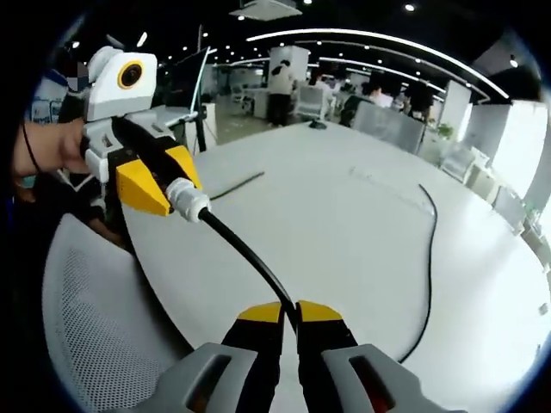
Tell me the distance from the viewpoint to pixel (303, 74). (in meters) From the lens, pixel (303, 74) is about 4.030 m away.
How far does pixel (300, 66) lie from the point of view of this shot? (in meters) The depth of pixel (300, 66) is 3.859 m.
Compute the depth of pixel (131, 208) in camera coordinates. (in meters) Relative to the camera, pixel (131, 208) sits at a depth of 0.341 m.
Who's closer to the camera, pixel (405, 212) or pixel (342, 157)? Of pixel (405, 212) and pixel (342, 157), the camera is closer to pixel (405, 212).
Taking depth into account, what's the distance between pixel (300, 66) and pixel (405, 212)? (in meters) The distance from pixel (300, 66) to pixel (405, 212) is 5.383 m.
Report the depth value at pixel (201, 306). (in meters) From the lens, pixel (201, 306) is about 0.211 m away.
